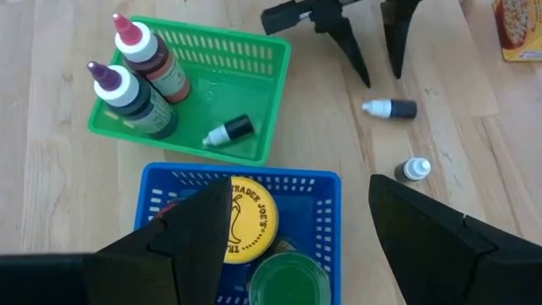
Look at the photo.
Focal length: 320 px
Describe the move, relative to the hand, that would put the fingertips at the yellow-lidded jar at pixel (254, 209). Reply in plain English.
Looks like 0.020 m left, 0.061 m down and 0.077 m forward.
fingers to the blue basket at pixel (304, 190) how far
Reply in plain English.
Something like 0.166 m.
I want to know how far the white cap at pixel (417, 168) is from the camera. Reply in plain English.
It's about 0.253 m away.
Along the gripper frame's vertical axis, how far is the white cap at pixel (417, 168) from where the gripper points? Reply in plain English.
The up/down move of the end effector in its own frame that lines it up with the white cap at pixel (417, 168) is 0.059 m down.
